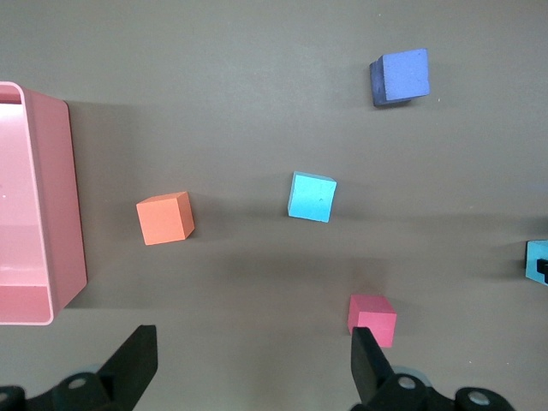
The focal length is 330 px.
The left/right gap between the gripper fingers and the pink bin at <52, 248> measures 11.7in left.
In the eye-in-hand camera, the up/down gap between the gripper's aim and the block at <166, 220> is 0.8in up.
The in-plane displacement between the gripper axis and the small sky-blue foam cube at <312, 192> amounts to 2.4in right and 2.3in up.
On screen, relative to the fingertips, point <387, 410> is lower.
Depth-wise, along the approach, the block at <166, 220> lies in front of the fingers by 12.2in.
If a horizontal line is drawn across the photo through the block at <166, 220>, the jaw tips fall below it.
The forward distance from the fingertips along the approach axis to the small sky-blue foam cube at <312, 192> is 12.2in.
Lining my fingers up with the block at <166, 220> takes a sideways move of 5.8in left.
